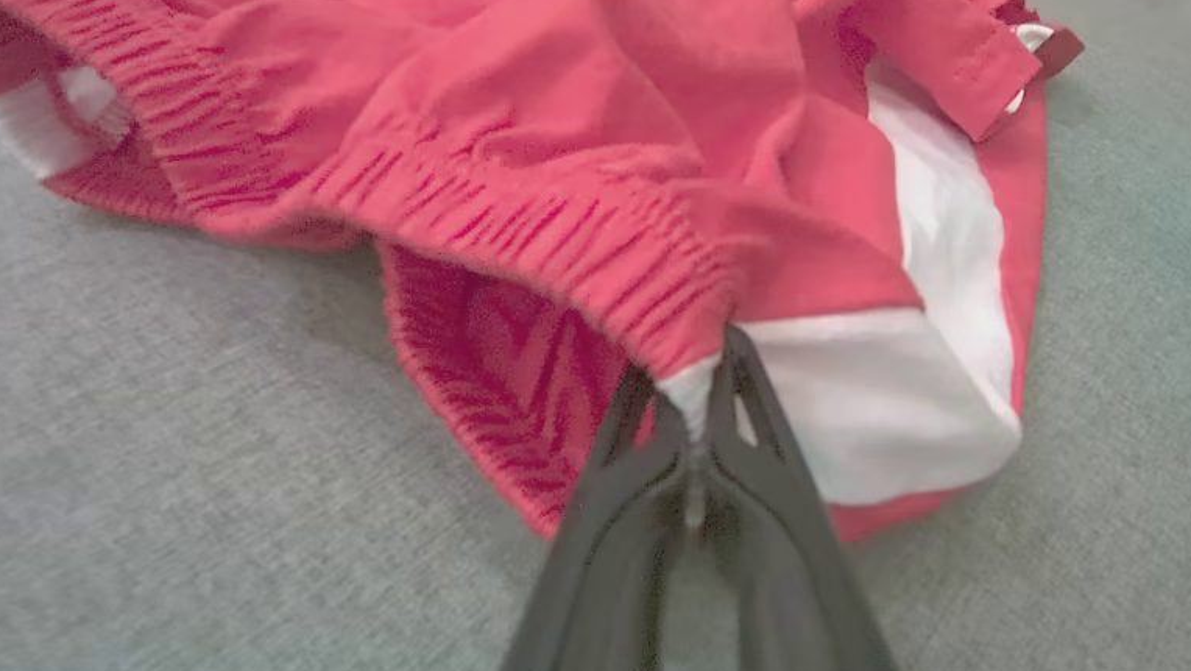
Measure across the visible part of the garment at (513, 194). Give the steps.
True span: about 23.9 cm
Edge pixels: (15, 146), (1044, 246)
Span in pixels = sqrt((1044 - 15)^2 + (246 - 146)^2) = 1034 px
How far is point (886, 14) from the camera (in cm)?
23.1
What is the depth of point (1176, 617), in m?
0.148
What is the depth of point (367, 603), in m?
0.113
